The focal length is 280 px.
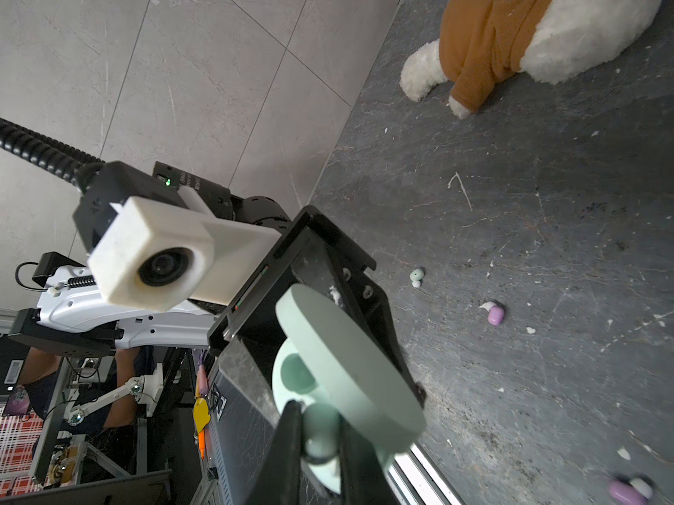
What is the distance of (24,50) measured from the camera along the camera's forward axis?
0.431 m

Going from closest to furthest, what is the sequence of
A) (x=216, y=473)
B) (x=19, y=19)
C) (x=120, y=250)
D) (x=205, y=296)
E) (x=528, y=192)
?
(x=120, y=250), (x=205, y=296), (x=528, y=192), (x=19, y=19), (x=216, y=473)

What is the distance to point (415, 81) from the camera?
500mm

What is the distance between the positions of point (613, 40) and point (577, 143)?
9.2cm

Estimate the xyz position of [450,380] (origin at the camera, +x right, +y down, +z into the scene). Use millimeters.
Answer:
(146, 157, 376)

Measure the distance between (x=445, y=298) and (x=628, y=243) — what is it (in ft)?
0.618

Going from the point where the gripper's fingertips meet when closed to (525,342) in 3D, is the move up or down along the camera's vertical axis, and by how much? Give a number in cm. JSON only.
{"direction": "down", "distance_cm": 4.4}

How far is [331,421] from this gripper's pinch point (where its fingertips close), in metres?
0.012

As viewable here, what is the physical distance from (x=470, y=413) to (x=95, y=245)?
399 millimetres

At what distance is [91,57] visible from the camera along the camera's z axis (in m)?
0.475

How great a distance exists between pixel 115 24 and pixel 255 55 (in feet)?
0.823

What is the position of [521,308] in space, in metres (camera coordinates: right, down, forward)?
(0.213, 0.061, 0.341)

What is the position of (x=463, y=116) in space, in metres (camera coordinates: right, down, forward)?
(0.186, -0.189, 0.432)

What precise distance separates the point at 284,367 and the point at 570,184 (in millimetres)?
382

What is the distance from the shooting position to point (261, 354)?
144 mm

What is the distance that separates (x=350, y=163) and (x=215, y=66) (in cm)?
34.0

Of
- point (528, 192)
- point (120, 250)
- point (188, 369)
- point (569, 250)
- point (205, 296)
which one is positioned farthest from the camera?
point (188, 369)

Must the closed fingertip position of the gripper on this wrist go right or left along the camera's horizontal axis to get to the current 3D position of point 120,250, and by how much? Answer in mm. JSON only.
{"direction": "left", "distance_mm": 65}

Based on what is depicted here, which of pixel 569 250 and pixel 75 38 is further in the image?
pixel 75 38

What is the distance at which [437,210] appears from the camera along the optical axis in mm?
454

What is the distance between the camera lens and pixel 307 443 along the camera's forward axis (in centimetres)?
8.1

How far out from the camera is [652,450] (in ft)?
0.826

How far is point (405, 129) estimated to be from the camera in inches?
21.66

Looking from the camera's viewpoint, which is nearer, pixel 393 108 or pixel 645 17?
pixel 645 17

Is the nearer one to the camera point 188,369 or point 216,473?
point 216,473

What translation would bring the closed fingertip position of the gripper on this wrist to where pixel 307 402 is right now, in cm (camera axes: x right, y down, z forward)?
(-0.5, 0.3, 1.4)

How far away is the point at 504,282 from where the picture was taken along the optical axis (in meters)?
0.362
